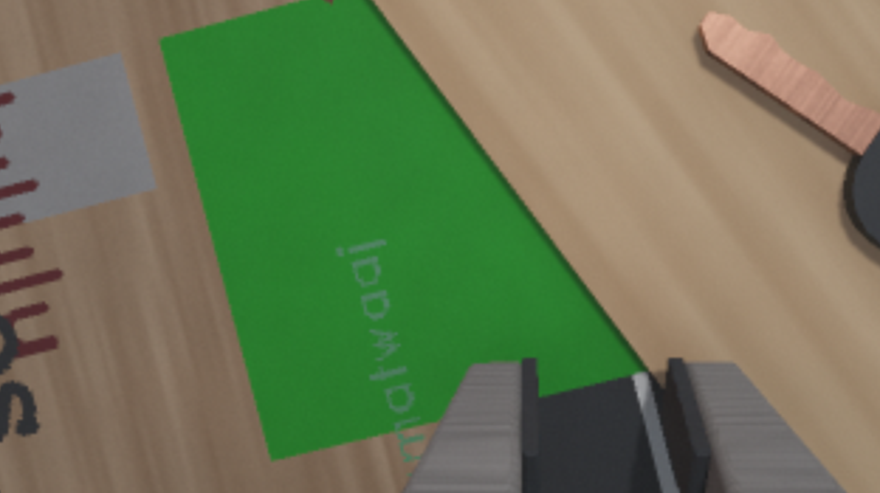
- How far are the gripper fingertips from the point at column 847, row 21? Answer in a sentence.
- The gap from the gripper tips to the point at column 847, row 21 is around 6.2 centimeters.
